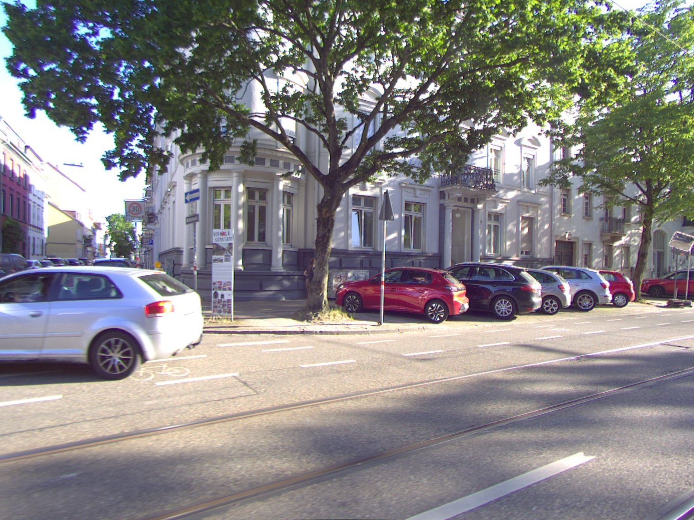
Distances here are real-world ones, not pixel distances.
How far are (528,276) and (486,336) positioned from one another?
4931 mm

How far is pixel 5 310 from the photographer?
5.43m

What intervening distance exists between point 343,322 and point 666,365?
608cm

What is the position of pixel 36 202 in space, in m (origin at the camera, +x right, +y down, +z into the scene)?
(-35.79, -6.41, 49.13)

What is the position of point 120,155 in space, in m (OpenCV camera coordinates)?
(-5.95, -2.63, 11.23)

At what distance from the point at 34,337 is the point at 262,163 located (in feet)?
36.4

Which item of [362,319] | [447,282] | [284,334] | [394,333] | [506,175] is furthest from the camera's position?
[506,175]

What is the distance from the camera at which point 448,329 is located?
10019 millimetres

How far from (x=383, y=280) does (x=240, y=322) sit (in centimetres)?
457

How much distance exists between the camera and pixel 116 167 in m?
11.2

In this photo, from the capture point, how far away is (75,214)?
7975 cm

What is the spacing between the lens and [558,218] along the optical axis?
85.4 ft

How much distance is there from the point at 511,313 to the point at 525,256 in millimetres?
12005

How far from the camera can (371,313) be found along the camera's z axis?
11702 millimetres

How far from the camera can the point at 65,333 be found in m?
5.41

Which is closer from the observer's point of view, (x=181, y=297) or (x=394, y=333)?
(x=181, y=297)

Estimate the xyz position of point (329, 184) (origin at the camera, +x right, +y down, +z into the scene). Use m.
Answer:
(-0.46, -1.94, 11.46)

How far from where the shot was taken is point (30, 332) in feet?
17.9

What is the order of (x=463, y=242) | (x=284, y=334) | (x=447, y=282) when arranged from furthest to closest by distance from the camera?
(x=463, y=242) → (x=447, y=282) → (x=284, y=334)

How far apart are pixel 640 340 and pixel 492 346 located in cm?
352

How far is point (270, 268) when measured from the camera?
15634 mm

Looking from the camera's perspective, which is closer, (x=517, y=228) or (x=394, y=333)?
(x=394, y=333)

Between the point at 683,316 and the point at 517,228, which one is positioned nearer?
the point at 683,316
